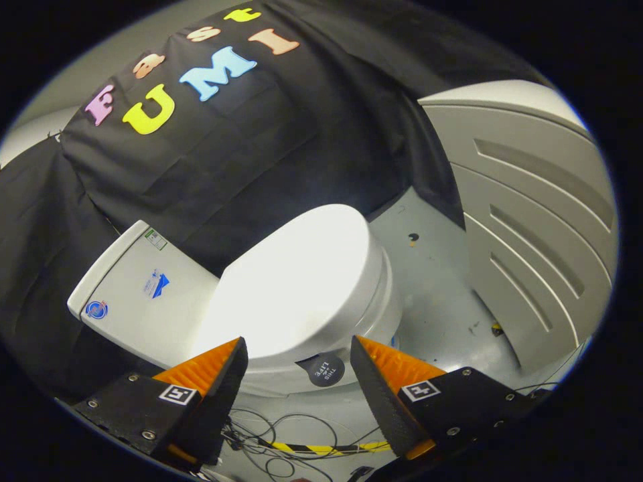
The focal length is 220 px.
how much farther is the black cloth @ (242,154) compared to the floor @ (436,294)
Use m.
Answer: The black cloth @ (242,154) sits 0.320 m further back.
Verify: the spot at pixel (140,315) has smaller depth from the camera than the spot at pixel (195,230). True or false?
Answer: true
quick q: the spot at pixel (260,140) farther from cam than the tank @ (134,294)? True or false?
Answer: true
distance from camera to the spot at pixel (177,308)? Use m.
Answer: The spot at pixel (177,308) sits about 0.422 m away.
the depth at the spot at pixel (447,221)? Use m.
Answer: I'd say 0.831 m.
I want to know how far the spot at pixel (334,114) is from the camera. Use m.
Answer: That's 0.914 m.
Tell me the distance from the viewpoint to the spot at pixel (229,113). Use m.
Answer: Estimated at 0.836 m.
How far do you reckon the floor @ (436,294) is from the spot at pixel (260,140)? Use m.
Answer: Around 1.031 m.
